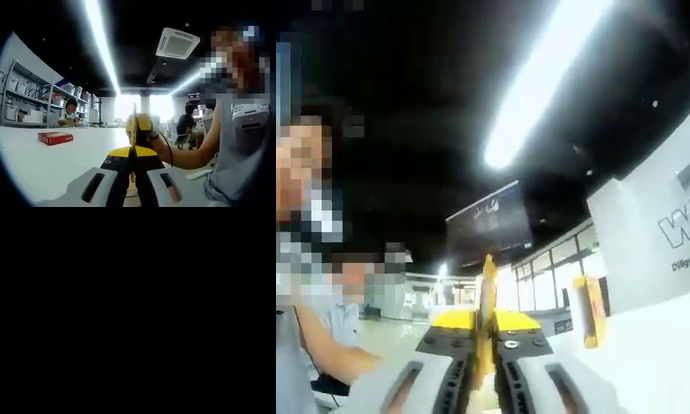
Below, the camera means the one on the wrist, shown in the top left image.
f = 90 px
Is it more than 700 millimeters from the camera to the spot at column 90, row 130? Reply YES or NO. YES
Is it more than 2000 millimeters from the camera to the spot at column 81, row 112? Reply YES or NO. YES
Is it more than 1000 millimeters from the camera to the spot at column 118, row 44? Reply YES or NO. YES
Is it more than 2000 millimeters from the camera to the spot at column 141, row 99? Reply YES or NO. YES
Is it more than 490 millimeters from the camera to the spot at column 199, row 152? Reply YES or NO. NO
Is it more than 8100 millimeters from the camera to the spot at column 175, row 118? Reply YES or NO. NO
